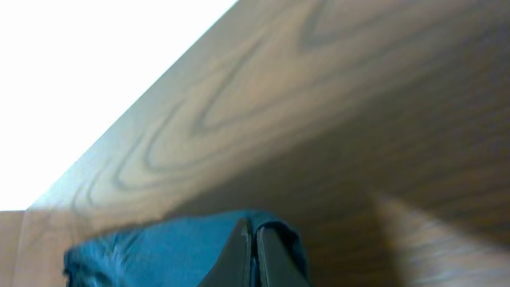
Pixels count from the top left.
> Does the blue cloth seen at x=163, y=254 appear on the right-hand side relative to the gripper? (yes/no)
No.
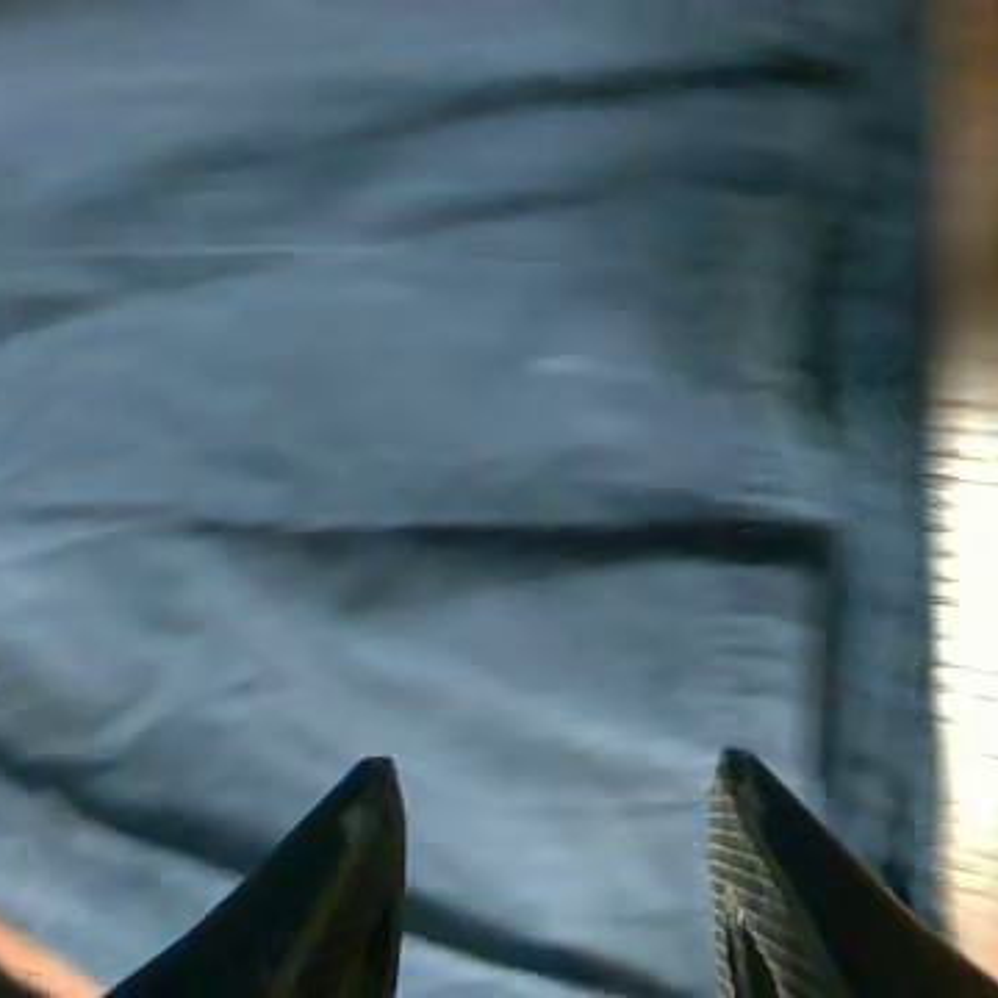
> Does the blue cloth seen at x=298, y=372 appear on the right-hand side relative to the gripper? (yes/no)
No.
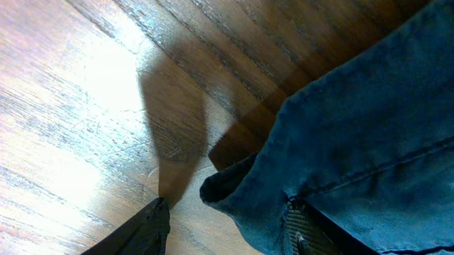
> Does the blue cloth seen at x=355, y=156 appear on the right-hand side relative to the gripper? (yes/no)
Yes.
